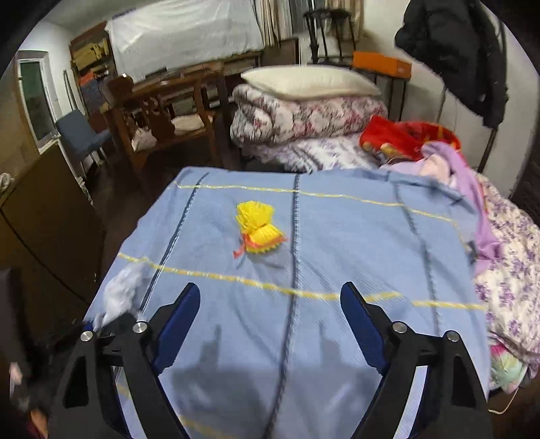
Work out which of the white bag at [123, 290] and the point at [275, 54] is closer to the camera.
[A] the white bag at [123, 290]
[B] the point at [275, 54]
[A]
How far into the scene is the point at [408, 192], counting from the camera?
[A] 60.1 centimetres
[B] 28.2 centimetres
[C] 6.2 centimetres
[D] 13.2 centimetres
[B]
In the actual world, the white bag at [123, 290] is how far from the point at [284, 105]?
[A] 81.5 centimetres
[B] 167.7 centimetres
[A]
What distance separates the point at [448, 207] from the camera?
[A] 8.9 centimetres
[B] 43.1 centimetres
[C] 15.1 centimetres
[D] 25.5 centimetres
[D]
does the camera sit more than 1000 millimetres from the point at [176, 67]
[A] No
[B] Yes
[B]
